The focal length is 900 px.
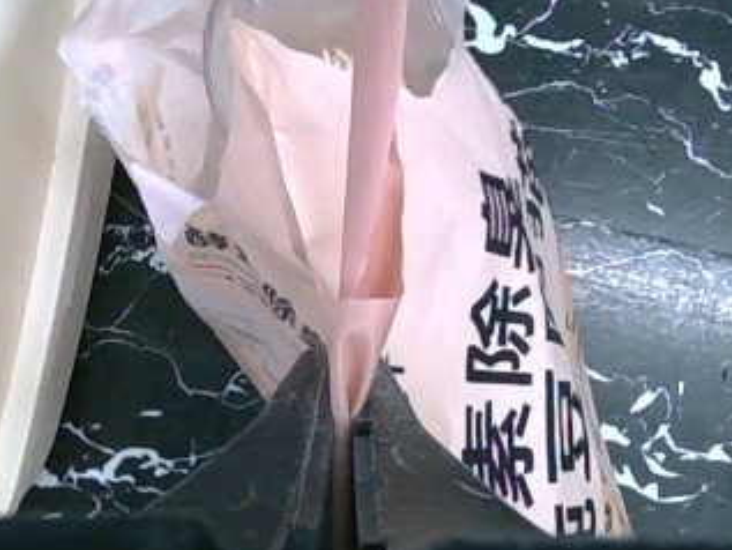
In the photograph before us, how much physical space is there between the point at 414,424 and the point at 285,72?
0.073 m

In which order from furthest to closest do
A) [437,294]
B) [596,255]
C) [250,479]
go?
[596,255], [437,294], [250,479]

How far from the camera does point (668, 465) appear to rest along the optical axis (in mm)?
386

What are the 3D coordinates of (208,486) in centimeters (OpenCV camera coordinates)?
(-1.6, 2.1, 8.9)

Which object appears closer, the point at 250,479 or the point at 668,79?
the point at 250,479

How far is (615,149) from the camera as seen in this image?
400 millimetres

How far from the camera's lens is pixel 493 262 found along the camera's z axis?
20.0 cm

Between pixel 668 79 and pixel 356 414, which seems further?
pixel 668 79

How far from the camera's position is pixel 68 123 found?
0.343 metres

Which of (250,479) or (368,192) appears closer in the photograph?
(250,479)

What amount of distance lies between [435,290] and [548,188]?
0.751 ft

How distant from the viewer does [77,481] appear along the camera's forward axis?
420 mm

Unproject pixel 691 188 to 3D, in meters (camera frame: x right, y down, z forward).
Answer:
(0.142, -0.038, 0.394)

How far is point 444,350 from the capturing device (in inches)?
7.38

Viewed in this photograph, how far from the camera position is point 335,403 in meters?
0.117

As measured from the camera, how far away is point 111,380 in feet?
1.384

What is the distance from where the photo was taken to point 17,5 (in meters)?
0.319

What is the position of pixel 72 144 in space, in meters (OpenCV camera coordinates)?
(-0.113, -0.050, 0.343)

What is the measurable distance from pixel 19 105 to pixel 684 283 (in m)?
0.280

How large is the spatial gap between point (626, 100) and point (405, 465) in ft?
1.115

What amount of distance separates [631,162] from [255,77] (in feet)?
0.907

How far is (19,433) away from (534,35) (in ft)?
0.908

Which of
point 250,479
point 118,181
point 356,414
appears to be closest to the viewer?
point 250,479
